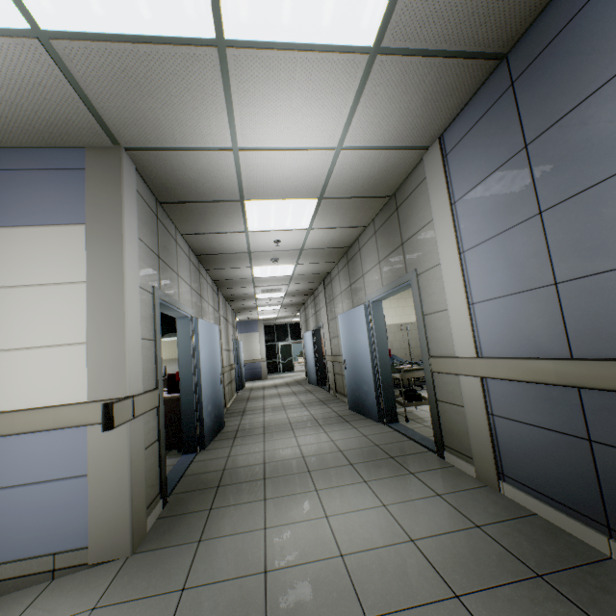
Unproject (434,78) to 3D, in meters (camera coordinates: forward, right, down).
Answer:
(2.33, 0.96, -1.74)

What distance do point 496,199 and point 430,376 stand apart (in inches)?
78.8

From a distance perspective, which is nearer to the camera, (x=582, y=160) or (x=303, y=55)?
(x=582, y=160)

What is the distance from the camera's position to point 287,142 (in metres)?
2.88

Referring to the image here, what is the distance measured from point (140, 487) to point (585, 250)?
11.6ft

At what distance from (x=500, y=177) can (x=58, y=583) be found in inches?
171

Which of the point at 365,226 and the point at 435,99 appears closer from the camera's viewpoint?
the point at 435,99

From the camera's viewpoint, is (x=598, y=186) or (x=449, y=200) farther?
(x=449, y=200)

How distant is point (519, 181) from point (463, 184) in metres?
0.62

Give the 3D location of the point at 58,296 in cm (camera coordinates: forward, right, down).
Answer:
(249, -202, -9)

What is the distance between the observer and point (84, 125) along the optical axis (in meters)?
2.43

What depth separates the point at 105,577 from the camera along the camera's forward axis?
2.08 metres

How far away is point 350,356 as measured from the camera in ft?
20.3

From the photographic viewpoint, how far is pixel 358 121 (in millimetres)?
2703

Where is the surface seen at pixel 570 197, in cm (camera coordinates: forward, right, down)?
(186, 159, -67)

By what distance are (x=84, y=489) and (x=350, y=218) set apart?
4.35 m

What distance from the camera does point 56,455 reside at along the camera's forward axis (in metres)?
2.32

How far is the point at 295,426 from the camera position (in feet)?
18.4

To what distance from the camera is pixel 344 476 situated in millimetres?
3254

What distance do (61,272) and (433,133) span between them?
3.54 m

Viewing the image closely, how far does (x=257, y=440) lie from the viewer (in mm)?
4992

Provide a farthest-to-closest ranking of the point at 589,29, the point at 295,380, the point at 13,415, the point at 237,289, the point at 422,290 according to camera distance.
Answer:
the point at 295,380
the point at 237,289
the point at 422,290
the point at 13,415
the point at 589,29

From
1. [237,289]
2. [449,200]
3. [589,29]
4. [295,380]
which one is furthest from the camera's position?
[295,380]
